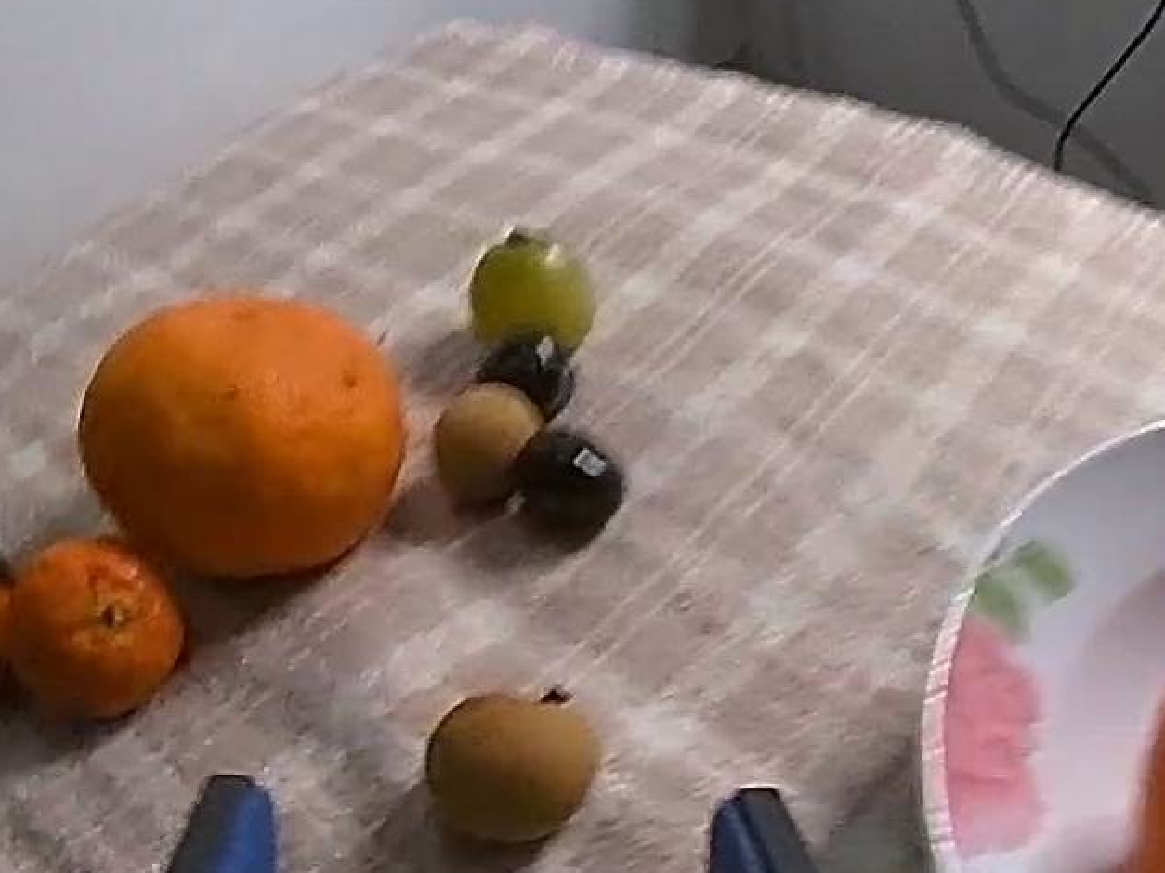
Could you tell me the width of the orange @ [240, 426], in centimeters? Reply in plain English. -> The orange @ [240, 426] is approximately 7.3 centimeters in width.
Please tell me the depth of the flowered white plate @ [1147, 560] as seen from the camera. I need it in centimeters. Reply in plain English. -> The flowered white plate @ [1147, 560] is at a depth of 20.0 centimeters.
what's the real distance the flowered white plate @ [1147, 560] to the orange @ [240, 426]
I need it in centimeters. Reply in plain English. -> The straight-line distance between the flowered white plate @ [1147, 560] and the orange @ [240, 426] is 18.7 centimeters.
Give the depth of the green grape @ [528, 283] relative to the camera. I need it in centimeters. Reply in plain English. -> The estimated depth of the green grape @ [528, 283] from the camera is 29.7 centimeters.
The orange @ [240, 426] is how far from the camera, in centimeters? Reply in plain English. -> Measured from the camera, the orange @ [240, 426] is 23.3 centimeters away.
